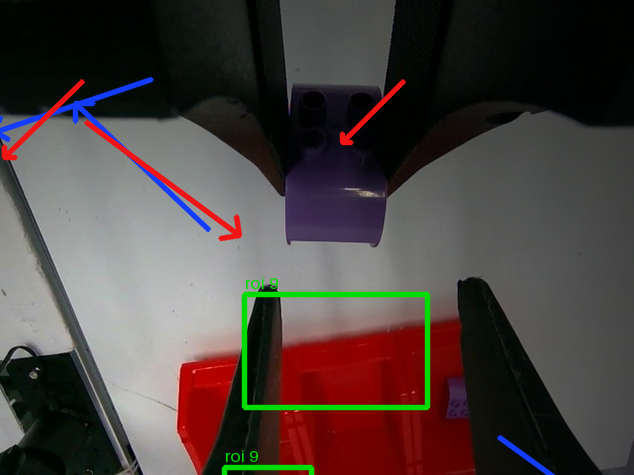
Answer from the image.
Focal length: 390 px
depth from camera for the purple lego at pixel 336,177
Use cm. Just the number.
12.0

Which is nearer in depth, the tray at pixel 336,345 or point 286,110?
point 286,110

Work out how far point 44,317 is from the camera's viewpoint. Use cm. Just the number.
42.1

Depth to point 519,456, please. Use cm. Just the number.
8.1

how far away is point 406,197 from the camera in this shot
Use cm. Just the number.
39.5

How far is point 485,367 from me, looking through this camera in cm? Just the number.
9.8

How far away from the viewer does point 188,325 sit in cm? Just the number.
44.0

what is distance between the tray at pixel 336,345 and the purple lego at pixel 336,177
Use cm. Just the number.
33.8

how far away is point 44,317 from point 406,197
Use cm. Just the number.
41.3

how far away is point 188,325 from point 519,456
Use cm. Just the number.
41.0

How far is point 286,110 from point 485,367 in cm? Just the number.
9.4

